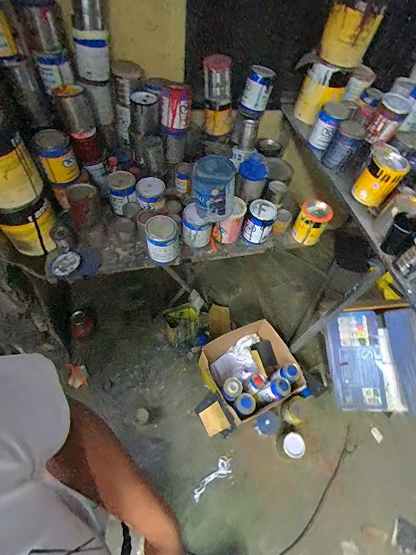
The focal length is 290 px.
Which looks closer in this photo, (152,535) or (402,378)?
(152,535)

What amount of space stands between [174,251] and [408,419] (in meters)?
1.570

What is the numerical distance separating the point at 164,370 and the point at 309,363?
0.807 metres

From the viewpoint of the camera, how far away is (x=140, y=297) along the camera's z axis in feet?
5.016

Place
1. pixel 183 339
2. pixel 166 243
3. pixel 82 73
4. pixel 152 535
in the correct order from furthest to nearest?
pixel 183 339, pixel 82 73, pixel 166 243, pixel 152 535

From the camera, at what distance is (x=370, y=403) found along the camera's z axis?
4.288ft

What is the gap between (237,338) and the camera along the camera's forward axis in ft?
5.049

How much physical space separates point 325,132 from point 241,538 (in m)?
1.664

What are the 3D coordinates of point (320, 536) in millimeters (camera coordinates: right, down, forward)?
(475, 1091, 1202)

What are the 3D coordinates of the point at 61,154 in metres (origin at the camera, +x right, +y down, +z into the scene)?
(-0.464, -0.391, 0.905)

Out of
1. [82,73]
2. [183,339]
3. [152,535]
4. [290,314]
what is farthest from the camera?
[290,314]

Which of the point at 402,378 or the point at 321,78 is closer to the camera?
the point at 321,78

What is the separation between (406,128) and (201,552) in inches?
75.68

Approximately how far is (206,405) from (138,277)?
0.735m

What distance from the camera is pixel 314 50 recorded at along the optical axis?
3.612 ft

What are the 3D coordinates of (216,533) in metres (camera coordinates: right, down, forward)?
(0.034, 1.067, 1.190)

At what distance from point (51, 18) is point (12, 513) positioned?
1138 mm

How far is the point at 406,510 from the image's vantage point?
1268mm

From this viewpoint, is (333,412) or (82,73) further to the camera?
(333,412)

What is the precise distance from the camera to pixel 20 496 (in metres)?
0.214

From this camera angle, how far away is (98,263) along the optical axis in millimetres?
983

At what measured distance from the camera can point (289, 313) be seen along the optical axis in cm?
186.9

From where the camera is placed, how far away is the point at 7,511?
0.657 ft
